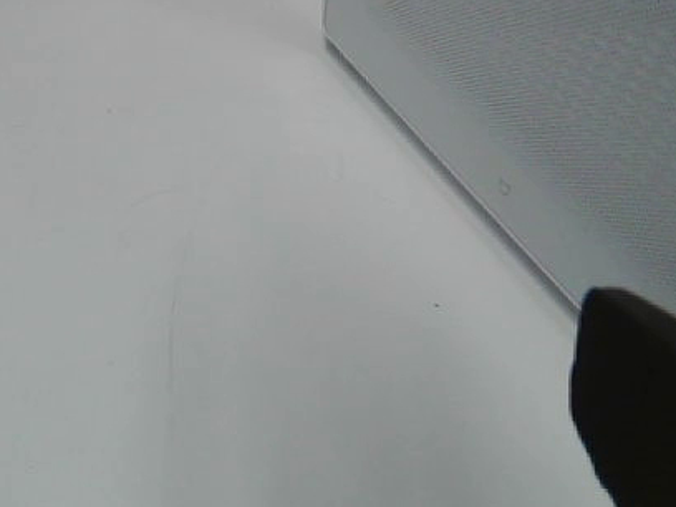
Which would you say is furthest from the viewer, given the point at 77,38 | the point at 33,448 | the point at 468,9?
the point at 77,38

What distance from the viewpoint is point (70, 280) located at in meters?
0.415

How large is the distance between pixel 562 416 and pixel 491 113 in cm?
14.7

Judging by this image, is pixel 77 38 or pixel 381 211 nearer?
pixel 381 211

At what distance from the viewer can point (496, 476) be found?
1.227 ft

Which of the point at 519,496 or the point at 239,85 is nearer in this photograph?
the point at 519,496

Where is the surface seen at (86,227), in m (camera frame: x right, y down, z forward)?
(-0.137, -0.014, 0.436)

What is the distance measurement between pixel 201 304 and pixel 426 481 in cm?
13.6

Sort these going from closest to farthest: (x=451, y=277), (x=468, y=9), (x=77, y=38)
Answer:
(x=468, y=9) < (x=451, y=277) < (x=77, y=38)

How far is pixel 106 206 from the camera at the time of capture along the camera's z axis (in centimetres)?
44.6

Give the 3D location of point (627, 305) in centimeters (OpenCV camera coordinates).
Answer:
(3.9, 0.7, 11.7)

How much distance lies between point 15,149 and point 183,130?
99mm

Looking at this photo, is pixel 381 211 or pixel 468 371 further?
pixel 381 211

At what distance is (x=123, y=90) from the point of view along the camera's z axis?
502mm

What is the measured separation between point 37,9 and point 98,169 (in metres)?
0.164

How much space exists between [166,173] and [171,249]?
0.181 ft

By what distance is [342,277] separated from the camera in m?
0.430

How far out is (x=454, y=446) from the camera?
0.380 m

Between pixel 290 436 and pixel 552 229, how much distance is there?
162mm

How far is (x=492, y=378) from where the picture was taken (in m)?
0.402

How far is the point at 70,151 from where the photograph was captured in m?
0.469

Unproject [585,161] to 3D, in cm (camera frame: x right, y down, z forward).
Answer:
(10.8, -4.1, 37.1)

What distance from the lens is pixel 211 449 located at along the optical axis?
0.369 metres
